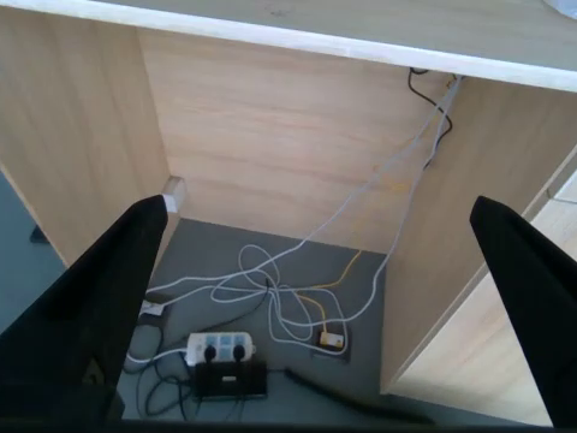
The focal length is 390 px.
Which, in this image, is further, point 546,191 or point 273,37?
point 546,191

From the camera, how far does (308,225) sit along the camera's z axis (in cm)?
131.3

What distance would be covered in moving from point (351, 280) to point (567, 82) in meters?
0.994

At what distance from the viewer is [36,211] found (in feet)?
2.277

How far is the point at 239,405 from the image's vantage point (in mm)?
1052

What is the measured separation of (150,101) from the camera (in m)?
1.027

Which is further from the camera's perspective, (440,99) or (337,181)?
(337,181)

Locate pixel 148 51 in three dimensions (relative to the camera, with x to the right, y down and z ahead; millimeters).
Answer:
(-324, -383, 943)

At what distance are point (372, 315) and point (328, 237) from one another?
0.954 feet

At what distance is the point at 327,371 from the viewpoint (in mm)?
1120

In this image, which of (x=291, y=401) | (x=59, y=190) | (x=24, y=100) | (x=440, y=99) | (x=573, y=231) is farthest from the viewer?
(x=291, y=401)

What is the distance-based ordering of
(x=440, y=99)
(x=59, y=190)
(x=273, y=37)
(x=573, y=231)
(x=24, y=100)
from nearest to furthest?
(x=273, y=37), (x=573, y=231), (x=24, y=100), (x=59, y=190), (x=440, y=99)

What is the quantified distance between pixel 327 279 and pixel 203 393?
0.495 meters

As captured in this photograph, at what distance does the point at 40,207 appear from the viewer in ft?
2.285

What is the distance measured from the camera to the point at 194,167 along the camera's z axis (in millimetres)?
1199

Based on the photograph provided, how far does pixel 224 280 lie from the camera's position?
1264 millimetres

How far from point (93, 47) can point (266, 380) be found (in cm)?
88.1

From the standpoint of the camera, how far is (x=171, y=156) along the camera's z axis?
1.178 meters

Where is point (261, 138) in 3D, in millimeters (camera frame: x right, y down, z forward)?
(-70, -206, 1079)

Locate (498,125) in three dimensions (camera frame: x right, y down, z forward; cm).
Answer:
(34.2, -14.7, 65.0)

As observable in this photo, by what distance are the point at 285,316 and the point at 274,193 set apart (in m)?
0.375

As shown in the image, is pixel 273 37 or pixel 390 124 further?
pixel 390 124

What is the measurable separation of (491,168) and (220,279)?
86.7cm
